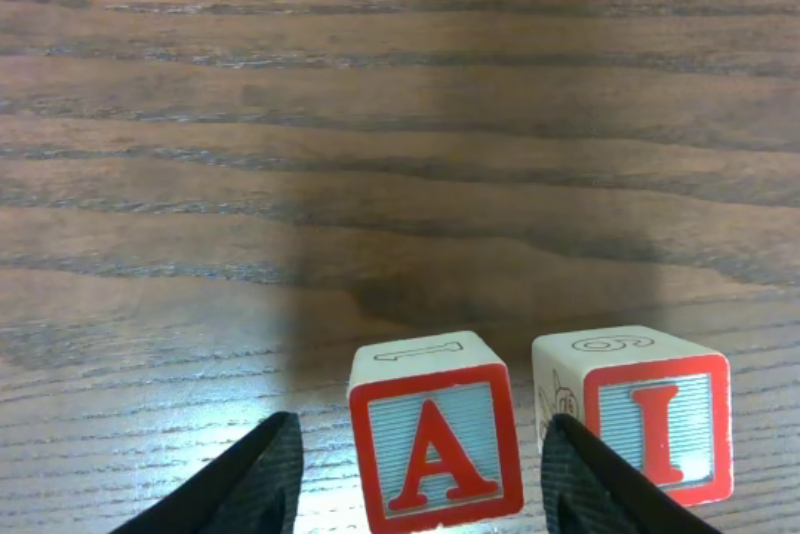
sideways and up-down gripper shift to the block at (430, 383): Right by 0.3 centimeters, then up by 1.5 centimeters
